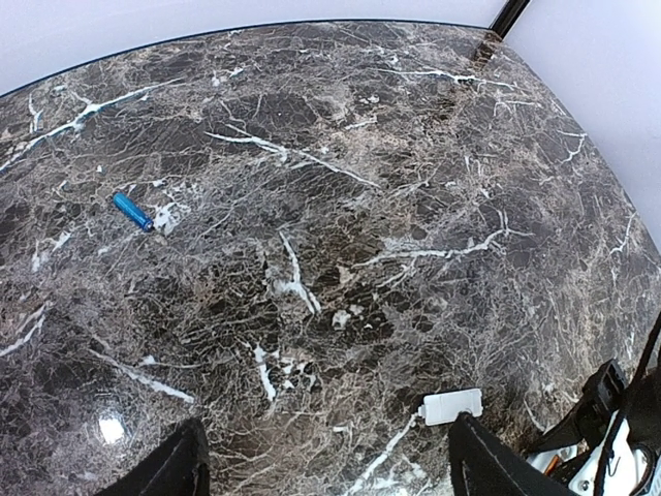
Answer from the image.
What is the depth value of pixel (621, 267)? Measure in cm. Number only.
38.7
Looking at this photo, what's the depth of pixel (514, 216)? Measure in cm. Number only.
35.9
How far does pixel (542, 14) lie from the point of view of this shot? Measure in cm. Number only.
54.8
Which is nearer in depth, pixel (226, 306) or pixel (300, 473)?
pixel (300, 473)
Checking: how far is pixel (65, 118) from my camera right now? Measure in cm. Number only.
27.9
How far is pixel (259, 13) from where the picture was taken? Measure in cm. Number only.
40.7
